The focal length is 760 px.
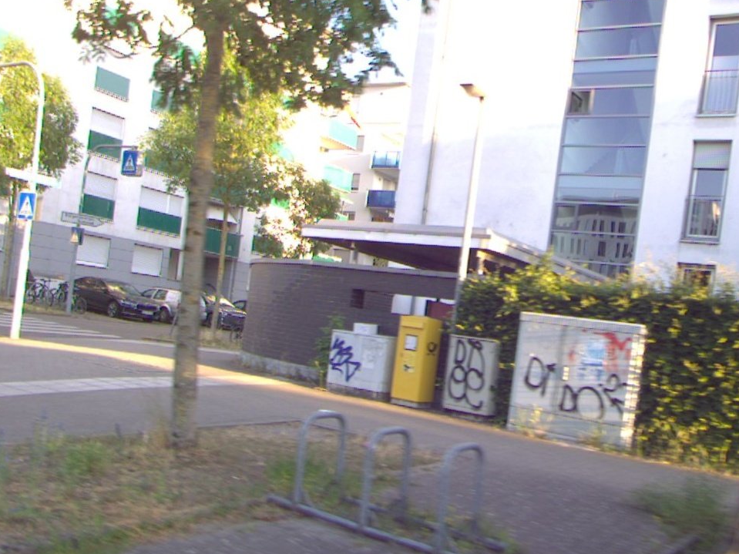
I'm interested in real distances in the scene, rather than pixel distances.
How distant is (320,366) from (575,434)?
16.4 ft

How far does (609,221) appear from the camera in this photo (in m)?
22.6

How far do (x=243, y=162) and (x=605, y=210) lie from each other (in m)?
10.4

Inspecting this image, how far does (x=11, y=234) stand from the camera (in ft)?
99.0

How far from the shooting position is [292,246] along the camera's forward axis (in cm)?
4189

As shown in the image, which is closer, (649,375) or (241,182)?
(649,375)

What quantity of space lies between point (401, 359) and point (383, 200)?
46396mm

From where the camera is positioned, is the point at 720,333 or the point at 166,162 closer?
the point at 720,333

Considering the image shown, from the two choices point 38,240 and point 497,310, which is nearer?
point 497,310

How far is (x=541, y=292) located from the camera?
32.6 ft

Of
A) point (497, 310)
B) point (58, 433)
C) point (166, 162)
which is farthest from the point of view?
point (166, 162)

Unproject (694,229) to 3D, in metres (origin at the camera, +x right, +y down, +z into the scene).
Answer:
(7.45, -1.08, 16.72)

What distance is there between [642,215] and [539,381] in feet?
30.1

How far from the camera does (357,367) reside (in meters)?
11.9

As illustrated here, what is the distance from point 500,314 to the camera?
10.2 meters

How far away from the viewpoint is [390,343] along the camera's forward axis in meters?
11.6

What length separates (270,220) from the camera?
136 feet

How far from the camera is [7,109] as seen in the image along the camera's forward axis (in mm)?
28583

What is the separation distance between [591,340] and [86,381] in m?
6.84

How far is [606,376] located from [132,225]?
34521mm

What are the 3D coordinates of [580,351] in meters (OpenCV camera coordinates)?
(2.66, 0.89, 9.27)

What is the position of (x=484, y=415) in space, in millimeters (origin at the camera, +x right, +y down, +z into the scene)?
(1563, 1820, 10186)

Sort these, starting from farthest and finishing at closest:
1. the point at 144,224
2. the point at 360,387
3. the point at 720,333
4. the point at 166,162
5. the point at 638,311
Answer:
the point at 144,224, the point at 166,162, the point at 360,387, the point at 638,311, the point at 720,333
